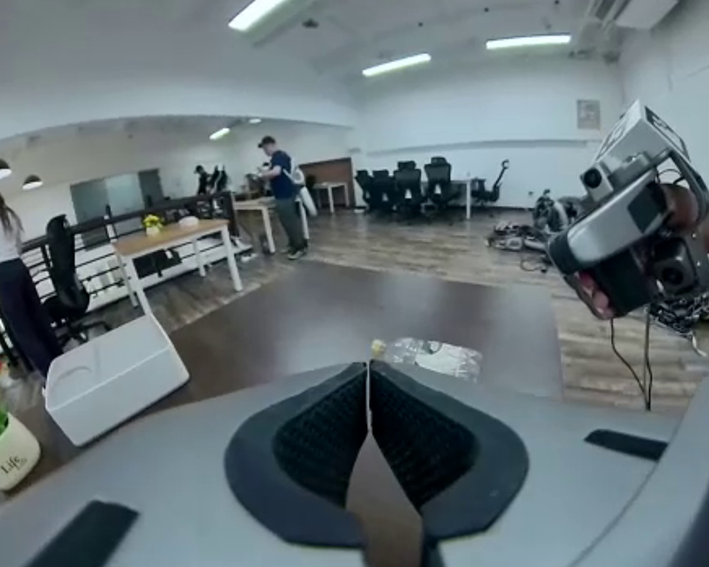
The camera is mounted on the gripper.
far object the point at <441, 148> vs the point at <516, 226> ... The point at <441, 148>.
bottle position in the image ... <431, 353>
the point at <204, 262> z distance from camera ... 10 feet.
